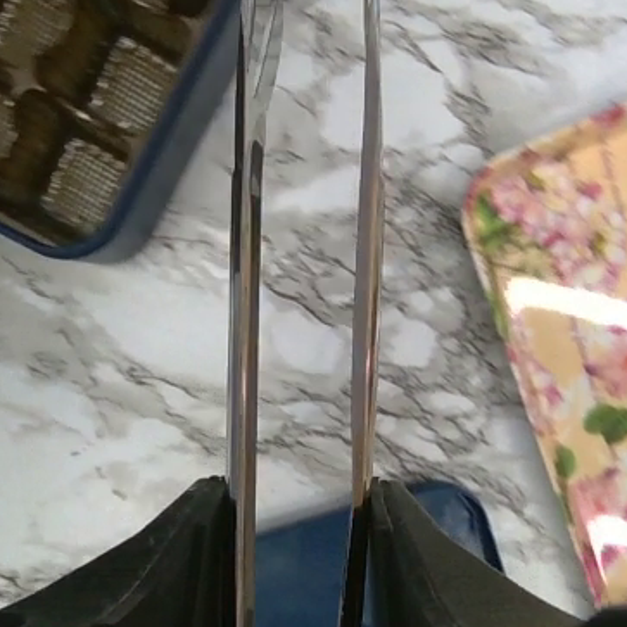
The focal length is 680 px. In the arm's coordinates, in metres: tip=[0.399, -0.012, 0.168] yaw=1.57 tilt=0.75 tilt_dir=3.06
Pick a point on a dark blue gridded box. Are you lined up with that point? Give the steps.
Dark blue gridded box: pixel (42, 107)
Going straight down, the gripper lands at: (289, 409)
Offset right in the picture ≈ -0.087 m
Offset up in the picture ≈ 0.113 m
Picture right, in the arm's axes = (cos(yaw), sin(yaw)) = (cos(1.57), sin(1.57)) = (0.001, 1.000)
Picture up, in the arm's axes = (-sin(yaw), cos(yaw)) = (-1.000, 0.001)
Move = offset right * picture right + offset up * picture up = -0.087 * (0.001, 1.000) + 0.113 * (-1.000, 0.001) = (-0.113, -0.087) m
New position = tip + move = (0.399, -0.012) + (-0.113, -0.087) = (0.286, -0.099) m
Length of the move = sqrt((-0.113)^2 + (-0.087)^2) = 0.143 m
Lined up (within 0.02 m)? 0.143 >= 0.02, so no
